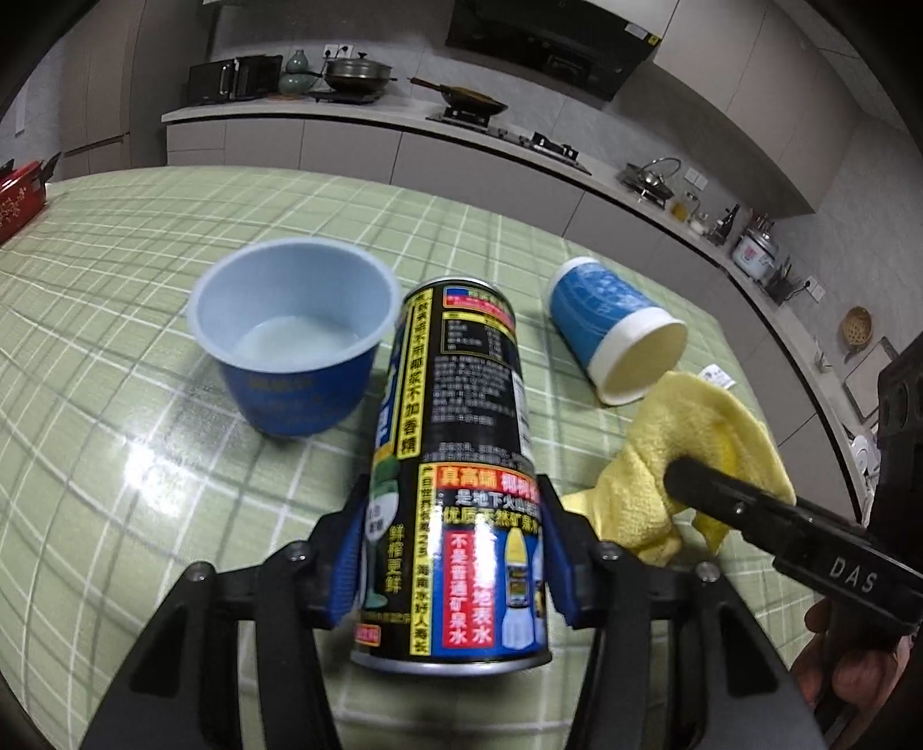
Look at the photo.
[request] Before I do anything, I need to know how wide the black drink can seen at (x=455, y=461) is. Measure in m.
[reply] roughly 0.046m
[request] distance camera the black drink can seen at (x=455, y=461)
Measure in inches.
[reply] roughly 3.4in
